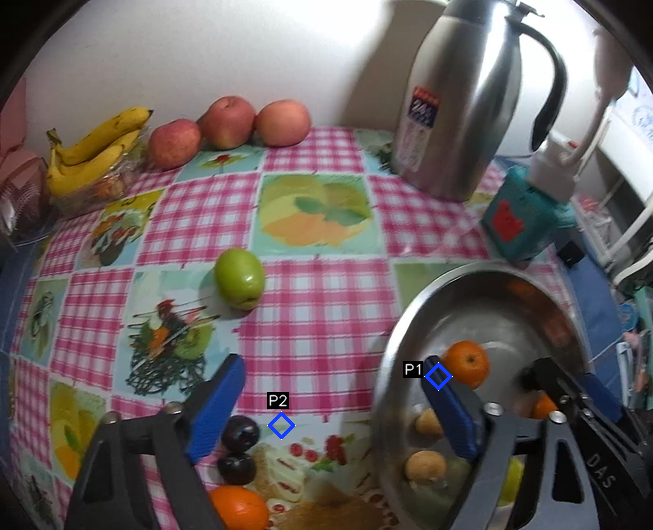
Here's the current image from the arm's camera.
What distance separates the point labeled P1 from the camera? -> ~9 cm
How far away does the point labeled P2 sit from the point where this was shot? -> ~15 cm
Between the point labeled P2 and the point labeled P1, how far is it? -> ~11 cm
